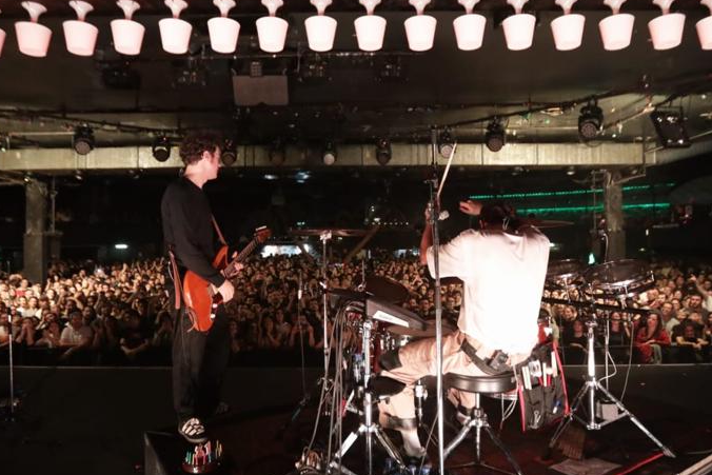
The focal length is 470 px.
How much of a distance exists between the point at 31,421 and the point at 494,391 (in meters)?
4.58

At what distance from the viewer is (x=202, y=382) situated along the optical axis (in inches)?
132

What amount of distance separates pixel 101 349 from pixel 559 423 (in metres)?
6.34

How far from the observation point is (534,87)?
758 cm

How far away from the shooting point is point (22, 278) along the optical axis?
12038 millimetres

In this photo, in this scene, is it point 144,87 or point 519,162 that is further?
point 519,162

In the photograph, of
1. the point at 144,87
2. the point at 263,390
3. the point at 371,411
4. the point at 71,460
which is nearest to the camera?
the point at 371,411

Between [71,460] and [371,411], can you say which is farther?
[71,460]

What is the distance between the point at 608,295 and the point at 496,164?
8.18 meters

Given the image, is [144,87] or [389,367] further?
[144,87]

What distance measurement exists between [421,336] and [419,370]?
301 millimetres

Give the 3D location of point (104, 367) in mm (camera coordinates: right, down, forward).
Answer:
(-3453, 1777, 6569)

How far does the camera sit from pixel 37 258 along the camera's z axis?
1298 cm

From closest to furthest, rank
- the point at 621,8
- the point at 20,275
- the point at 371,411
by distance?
the point at 371,411, the point at 621,8, the point at 20,275

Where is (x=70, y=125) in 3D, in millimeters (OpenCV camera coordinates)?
(-5523, -2166, 9114)

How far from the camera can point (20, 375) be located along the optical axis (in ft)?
20.4

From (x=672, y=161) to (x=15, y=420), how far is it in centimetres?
1669

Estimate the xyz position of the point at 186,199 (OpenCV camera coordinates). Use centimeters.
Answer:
(-110, -25, 309)

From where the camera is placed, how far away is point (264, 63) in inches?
185

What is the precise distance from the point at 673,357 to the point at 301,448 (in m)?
5.92

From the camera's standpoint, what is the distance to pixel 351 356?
10.0 ft

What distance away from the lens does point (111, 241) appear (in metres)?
18.3

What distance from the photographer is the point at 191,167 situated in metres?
3.25
